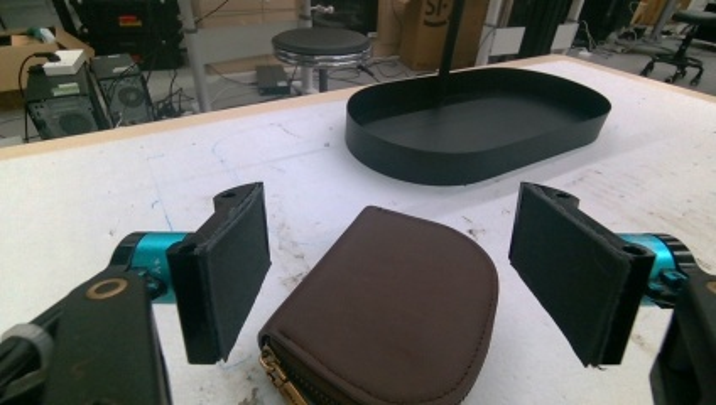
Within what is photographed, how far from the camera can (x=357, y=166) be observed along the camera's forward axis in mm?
311

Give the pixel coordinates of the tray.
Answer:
(473, 164)

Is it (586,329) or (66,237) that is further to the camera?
(66,237)

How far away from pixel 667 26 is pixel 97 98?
4578mm

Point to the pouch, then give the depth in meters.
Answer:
(397, 313), 0.157 meters

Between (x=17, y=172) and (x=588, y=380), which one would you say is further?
(x=17, y=172)

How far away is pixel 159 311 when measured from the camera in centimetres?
18.7

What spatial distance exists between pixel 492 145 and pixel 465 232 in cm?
14.0

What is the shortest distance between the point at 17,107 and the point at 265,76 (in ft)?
4.04

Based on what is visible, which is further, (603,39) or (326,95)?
(603,39)

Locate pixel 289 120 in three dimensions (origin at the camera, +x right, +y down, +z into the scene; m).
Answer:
(-0.071, -0.084, 0.377)

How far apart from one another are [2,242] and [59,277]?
56 millimetres

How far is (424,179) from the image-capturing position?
11.40 inches

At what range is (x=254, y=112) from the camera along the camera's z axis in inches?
15.44

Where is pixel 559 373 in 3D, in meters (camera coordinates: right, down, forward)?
(0.094, 0.080, 0.170)

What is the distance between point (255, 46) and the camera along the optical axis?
178.6 centimetres

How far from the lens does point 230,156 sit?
0.32 metres

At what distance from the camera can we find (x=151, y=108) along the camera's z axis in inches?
57.24

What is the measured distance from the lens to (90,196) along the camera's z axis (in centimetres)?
26.1
